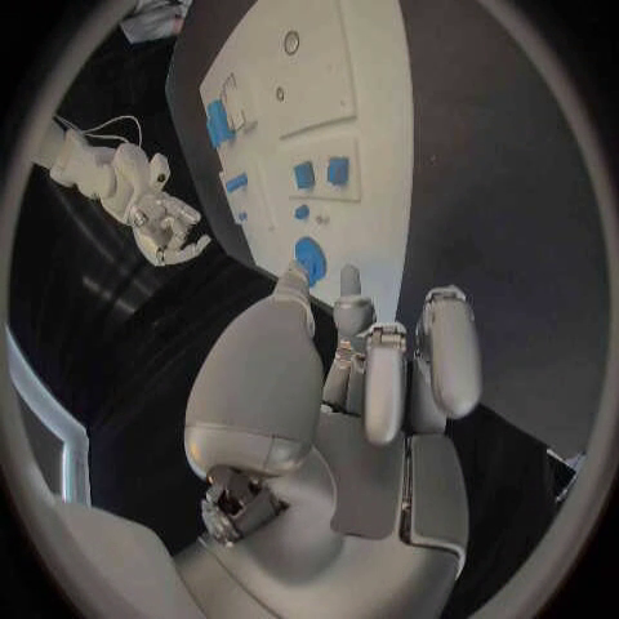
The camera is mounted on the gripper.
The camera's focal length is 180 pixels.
I want to know how far the spot at pixel (265, 228) is from the camera. Answer: approx. 30.1 centimeters
I need to know: is the spot at pixel (177, 338) nearer the camera than the spot at pixel (391, 190) is? True or false? Answer: false
how far away is the spot at pixel (457, 232) from the camera in this shot Answer: approx. 11.5 centimeters
At what distance from the camera does the spot at pixel (219, 228) appear? Answer: approx. 49.2 centimeters
